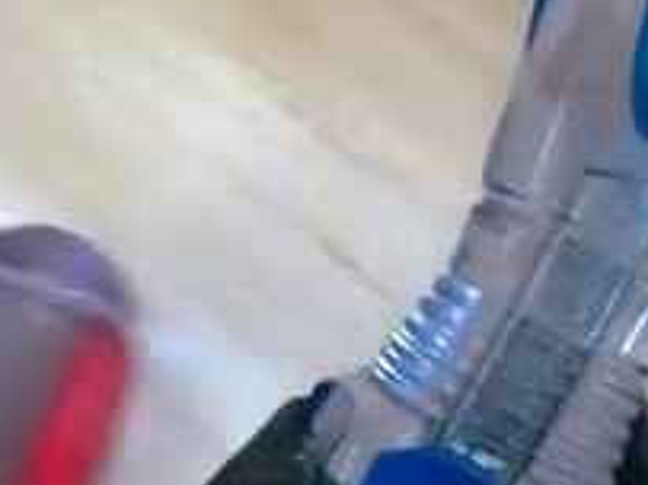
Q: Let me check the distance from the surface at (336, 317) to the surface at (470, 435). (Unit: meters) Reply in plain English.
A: About 0.059 m apart.
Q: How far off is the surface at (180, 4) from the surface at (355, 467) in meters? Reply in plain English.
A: About 0.094 m, straight-line.
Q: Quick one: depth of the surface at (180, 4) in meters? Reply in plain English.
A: Somewhere near 0.158 m.
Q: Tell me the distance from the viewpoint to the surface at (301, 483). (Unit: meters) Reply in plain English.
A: Close to 0.080 m.
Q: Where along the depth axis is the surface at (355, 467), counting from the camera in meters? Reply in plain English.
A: Estimated at 0.085 m.
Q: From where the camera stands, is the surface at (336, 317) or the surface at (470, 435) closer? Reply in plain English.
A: I'd say the surface at (470, 435).
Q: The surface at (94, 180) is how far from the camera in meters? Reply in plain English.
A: Roughly 0.153 m from the viewpoint.
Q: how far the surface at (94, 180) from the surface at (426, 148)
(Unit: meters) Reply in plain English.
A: It's about 0.048 m.
